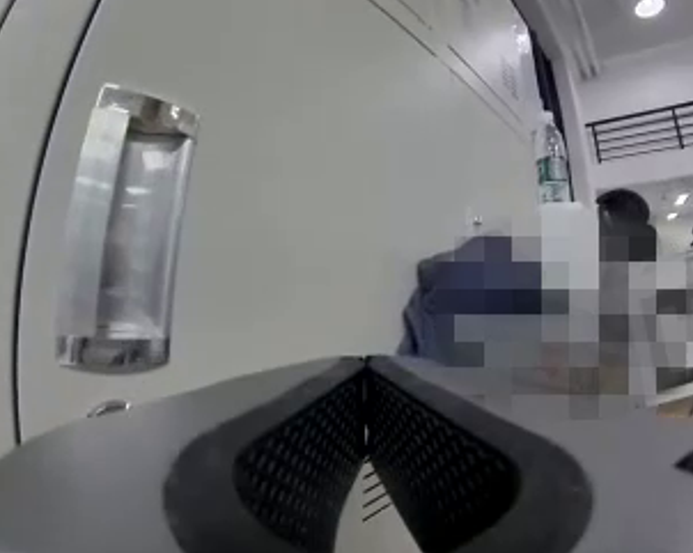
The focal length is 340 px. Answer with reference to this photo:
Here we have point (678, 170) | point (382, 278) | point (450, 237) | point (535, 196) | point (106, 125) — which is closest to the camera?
point (106, 125)

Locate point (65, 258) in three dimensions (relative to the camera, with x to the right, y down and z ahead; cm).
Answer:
(-10.0, -0.1, 10.7)

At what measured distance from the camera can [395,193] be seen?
23.7 cm

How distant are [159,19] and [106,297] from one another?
120 mm

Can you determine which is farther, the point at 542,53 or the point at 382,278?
the point at 542,53

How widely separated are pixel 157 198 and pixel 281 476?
10.9 cm

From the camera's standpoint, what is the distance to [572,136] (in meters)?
3.700

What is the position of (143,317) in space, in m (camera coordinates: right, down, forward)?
(-0.079, 0.019, 0.129)

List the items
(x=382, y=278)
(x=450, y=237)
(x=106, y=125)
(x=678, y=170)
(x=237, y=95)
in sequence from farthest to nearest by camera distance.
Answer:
(x=678, y=170) > (x=450, y=237) > (x=382, y=278) > (x=237, y=95) > (x=106, y=125)

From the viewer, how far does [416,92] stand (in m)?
0.256

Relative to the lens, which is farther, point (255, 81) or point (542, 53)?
point (542, 53)

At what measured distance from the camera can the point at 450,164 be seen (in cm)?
29.6

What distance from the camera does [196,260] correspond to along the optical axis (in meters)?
0.143

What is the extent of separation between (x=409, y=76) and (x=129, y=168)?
8.94 inches

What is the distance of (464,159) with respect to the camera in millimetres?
318

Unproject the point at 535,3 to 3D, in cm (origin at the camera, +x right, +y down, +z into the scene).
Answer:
(222.7, -302.1, 281.3)

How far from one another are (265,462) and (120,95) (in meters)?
0.136

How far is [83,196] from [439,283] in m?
0.209

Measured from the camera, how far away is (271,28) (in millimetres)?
156

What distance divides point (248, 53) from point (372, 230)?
13.0cm

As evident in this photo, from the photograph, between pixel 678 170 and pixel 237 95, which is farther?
pixel 678 170

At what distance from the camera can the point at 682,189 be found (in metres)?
3.268

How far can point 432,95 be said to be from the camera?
0.900 ft
